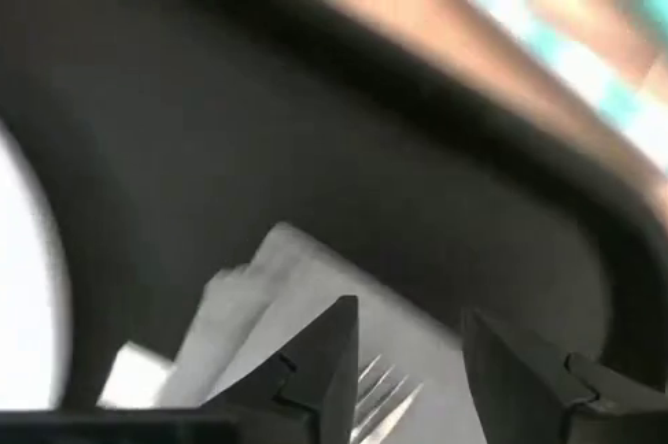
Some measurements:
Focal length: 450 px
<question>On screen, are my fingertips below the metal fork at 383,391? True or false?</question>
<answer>false</answer>
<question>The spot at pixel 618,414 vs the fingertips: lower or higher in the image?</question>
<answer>lower</answer>
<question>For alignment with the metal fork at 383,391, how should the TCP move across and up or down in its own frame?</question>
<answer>left by 8 millimetres and down by 59 millimetres</answer>
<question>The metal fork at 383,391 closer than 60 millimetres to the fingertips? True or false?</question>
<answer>false</answer>
